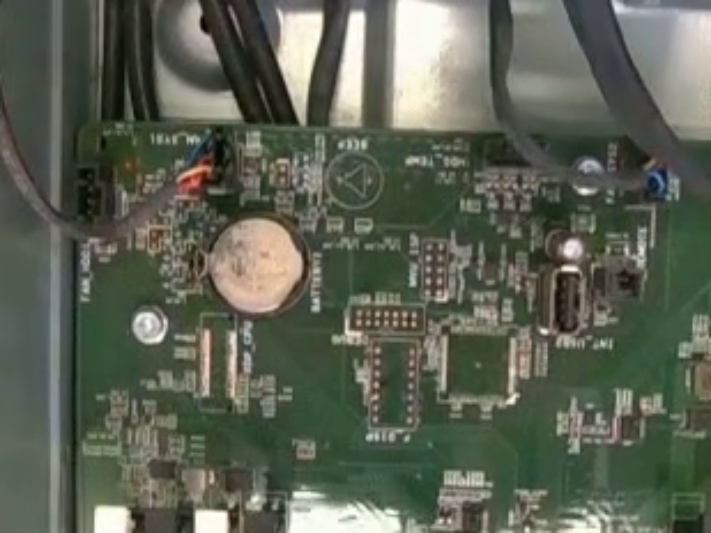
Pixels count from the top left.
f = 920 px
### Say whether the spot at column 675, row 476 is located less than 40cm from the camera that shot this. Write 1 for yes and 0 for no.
1

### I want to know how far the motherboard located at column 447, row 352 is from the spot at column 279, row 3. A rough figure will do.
approx. 9cm

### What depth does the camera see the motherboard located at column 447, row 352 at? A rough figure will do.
approx. 20cm

